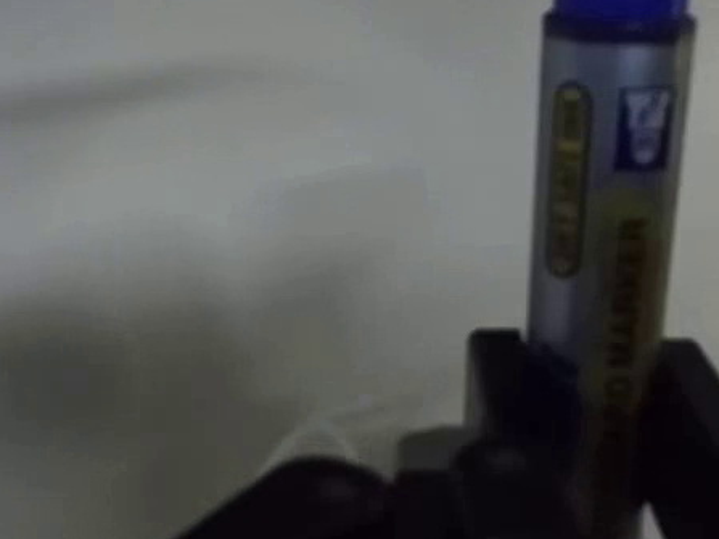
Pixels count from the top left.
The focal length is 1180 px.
Weighing the spot at pixel 372,478 against the spot at pixel 396,36 for camera distance, the nearer is the spot at pixel 372,478.
A string stretched from the spot at pixel 419,390 to the spot at pixel 200,216 would measure 7.3cm.
The photo places the spot at pixel 637,5 at a depth of 14.6cm.
Of the spot at pixel 460,119 and the spot at pixel 419,390, the shallower in depth is the spot at pixel 419,390.
Looking through the camera, the spot at pixel 486,181 is about 35.5cm away.
Looking through the camera, the spot at pixel 200,216 is about 30.4cm away.
The segment joining the spot at pixel 460,119 and the spot at pixel 486,181 has a length of 2.2cm.
